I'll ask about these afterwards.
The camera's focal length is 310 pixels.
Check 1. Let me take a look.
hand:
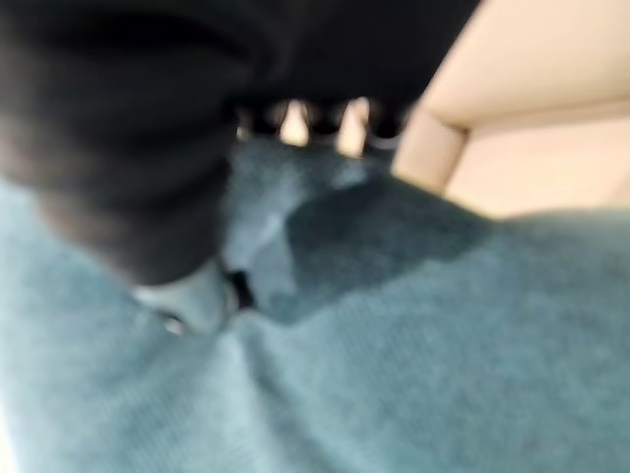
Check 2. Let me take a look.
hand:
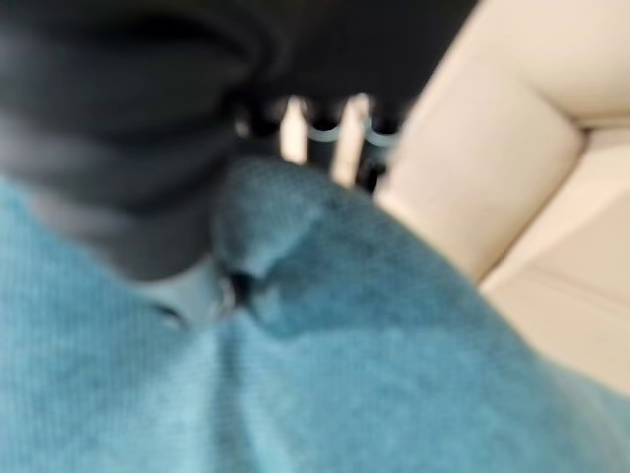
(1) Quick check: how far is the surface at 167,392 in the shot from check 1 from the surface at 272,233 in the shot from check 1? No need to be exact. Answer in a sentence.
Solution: As the crow flies, the surface at 167,392 in the shot from check 1 to the surface at 272,233 in the shot from check 1 is 0.07 m.
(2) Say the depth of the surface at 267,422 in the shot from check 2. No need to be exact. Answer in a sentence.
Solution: The surface at 267,422 in the shot from check 2 has a depth from the camera of 0.09 m.
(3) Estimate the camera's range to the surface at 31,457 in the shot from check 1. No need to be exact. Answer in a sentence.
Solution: The surface at 31,457 in the shot from check 1 sits 0.11 m from the camera.
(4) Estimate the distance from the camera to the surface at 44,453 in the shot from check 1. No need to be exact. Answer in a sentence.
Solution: The surface at 44,453 in the shot from check 1 sits 0.11 m from the camera.
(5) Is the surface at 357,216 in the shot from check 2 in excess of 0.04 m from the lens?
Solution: yes
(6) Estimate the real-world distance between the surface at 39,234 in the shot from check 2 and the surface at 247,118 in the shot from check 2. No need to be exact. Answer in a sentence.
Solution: From the surface at 39,234 in the shot from check 2 to the surface at 247,118 in the shot from check 2 it is 0.06 m.
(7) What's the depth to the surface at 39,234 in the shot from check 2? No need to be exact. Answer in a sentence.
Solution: The surface at 39,234 in the shot from check 2 has a depth from the camera of 0.08 m.
